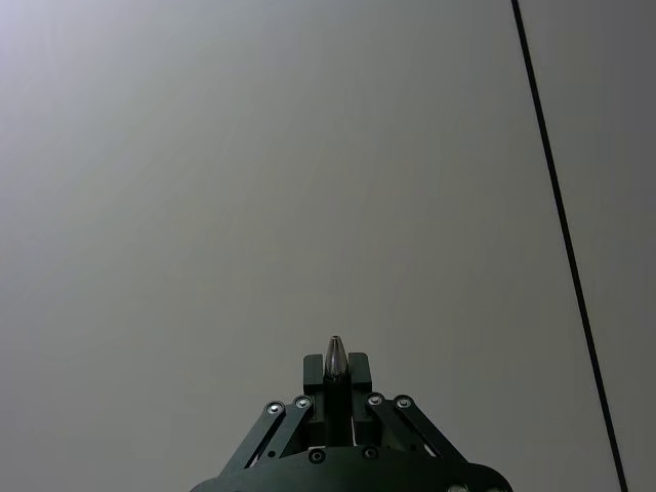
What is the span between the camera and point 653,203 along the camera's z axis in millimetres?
268

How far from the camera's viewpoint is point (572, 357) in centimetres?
28.3

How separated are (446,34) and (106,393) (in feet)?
1.523

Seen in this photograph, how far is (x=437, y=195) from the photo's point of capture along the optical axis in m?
0.298

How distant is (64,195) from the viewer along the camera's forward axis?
1.335 feet

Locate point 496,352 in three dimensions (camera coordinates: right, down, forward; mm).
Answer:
(126, 78, 296)

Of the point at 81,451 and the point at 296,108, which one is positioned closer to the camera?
the point at 296,108

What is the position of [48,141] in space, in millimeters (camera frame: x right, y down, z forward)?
(-279, -106, 404)

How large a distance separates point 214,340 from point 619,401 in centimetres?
32.2

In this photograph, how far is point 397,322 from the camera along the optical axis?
317 mm

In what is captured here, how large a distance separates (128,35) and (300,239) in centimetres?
25.0

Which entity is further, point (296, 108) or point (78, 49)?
point (78, 49)

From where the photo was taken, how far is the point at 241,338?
1.191 feet

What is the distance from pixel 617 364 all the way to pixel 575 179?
0.431 feet

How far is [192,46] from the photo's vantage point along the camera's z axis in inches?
13.75

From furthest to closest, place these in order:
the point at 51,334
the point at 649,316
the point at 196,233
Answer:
the point at 51,334 → the point at 196,233 → the point at 649,316

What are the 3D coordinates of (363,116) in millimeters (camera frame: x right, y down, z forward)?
(29, -99, 308)

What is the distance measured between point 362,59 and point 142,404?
0.387 m

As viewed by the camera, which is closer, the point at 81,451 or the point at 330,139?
the point at 330,139

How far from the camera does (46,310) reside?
43.4cm

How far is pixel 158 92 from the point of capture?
0.363 metres

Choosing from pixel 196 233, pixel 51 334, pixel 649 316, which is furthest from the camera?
pixel 51 334

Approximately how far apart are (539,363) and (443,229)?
118 millimetres
